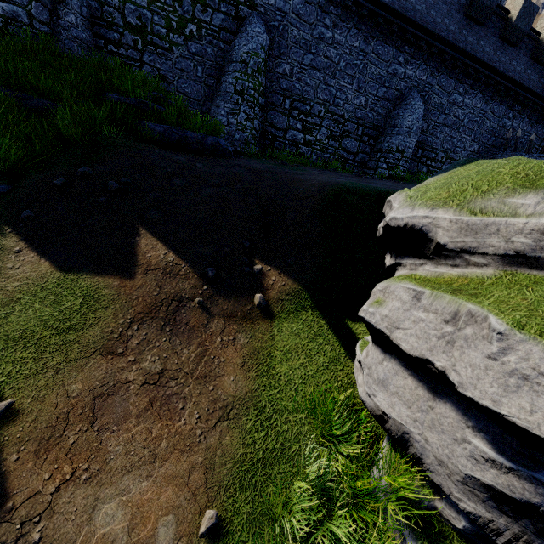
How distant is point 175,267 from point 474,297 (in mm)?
5530

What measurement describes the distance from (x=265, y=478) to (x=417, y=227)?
441cm

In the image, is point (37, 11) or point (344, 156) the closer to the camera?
point (37, 11)

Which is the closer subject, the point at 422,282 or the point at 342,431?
the point at 422,282

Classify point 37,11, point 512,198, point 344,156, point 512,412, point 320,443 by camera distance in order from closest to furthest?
point 512,412 → point 512,198 → point 320,443 → point 37,11 → point 344,156

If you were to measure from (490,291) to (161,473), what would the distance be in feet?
15.8

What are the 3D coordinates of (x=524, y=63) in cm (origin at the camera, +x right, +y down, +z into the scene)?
(1614, -1332, 1736)

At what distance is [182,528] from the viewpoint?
3484 mm

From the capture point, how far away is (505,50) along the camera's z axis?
54.7 feet

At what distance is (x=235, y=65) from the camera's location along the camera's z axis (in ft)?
43.6

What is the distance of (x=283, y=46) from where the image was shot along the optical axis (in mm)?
14219

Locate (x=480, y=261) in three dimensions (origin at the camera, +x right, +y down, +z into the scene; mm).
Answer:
(2538, -129, 3309)

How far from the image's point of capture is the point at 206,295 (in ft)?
20.3

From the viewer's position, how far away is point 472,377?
105 inches

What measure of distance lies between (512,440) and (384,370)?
1.53 metres

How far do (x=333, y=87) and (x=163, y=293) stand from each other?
16.0 meters

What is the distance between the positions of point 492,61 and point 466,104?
2.39 metres

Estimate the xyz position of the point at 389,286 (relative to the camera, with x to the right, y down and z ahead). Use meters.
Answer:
(1.72, 0.20, 3.96)

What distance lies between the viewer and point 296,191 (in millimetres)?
8523

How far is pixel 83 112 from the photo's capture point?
791 centimetres

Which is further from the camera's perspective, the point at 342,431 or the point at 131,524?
the point at 342,431

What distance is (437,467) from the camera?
11.2 feet

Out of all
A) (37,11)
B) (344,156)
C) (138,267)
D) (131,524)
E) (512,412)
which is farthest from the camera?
(344,156)
